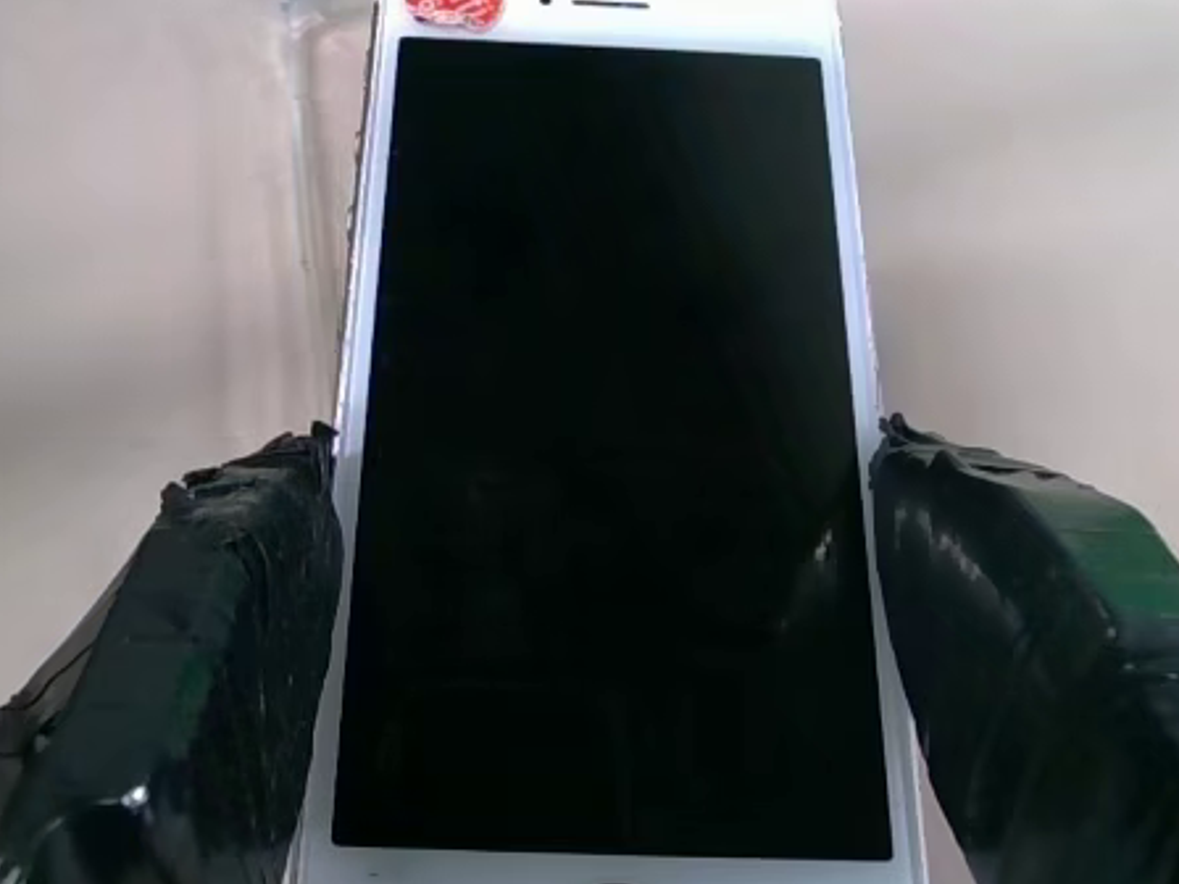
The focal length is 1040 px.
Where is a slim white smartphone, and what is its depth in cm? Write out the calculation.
Position in the image: (617, 777)
Edge pixels: (338, 480), (864, 480)
Apparent span = 864 - 338 = 526 px
Real span ≈ 5.0 cm
Depth = focal length · real span / apparent span = 1040 · 5.0 / 526 = 9.9 cm
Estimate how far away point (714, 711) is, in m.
0.092
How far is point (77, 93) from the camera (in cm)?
19.1
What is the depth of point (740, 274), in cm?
10.9
